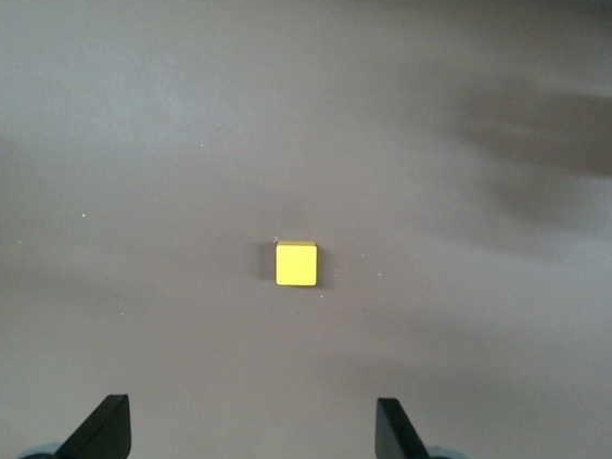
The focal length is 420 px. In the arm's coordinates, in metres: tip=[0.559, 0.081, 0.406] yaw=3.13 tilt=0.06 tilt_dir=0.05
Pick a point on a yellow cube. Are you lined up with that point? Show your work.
Yellow cube: pixel (297, 256)
Where the gripper would land: (291, 268)
Offset right in the picture ≈ 0.008 m
Offset up in the picture ≈ 0.015 m
Picture right, in the arm's axes = (cos(yaw), sin(yaw)) = (cos(3.13), sin(3.13)) = (-1.000, 0.012)
Picture up, in the arm's axes = (-sin(yaw), cos(yaw)) = (-0.012, -1.000)
Move = offset right × picture right + offset up × picture up = 0.008 × (-1.000, 0.012) + 0.015 × (-0.012, -1.000) = (-0.008, -0.015) m
Goal = tip + move = (0.559, 0.081) + (-0.008, -0.015) = (0.551, 0.066) m
Distance to move = √((-0.008)² + (-0.015)²) = 0.017 m
Lined up (within 0.02 m)? 0.017 < 0.02, so yes
